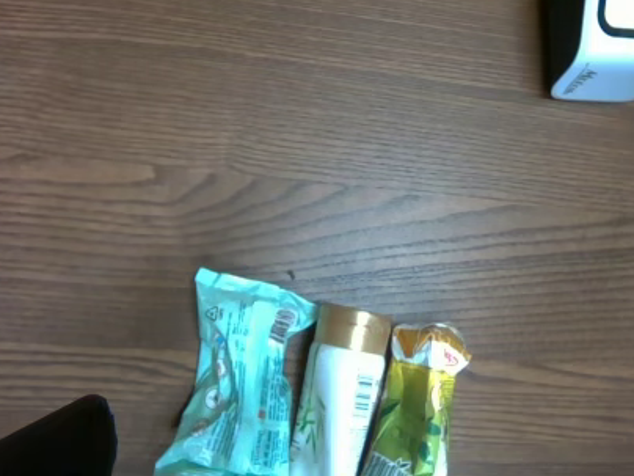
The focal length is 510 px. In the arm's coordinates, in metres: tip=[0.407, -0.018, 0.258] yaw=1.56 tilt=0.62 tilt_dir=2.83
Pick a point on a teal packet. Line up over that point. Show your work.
Teal packet: pixel (234, 431)
Going straight down, the gripper lands at: (294, 345)
Offset right in the image ≈ -0.036 m
Offset up in the image ≈ -0.049 m
Image right, in the arm's axes = (cos(yaw), sin(yaw)) = (cos(1.56), sin(1.56)) = (0.011, 1.000)
Image up, in the arm's axes = (-sin(yaw), cos(yaw)) = (-1.000, 0.011)
Move = offset right × image right + offset up × image up = -0.036 × (0.011, 1.000) + (-0.049) × (-1.000, 0.011) = (0.049, -0.037) m
New position = tip + move = (0.407, -0.018) + (0.049, -0.037) = (0.456, -0.055) m
Length of the move = √(0.049² + (-0.037)²) = 0.061 m
Already lined up (within 0.02 m)? 0.061 ≥ 0.02, so no
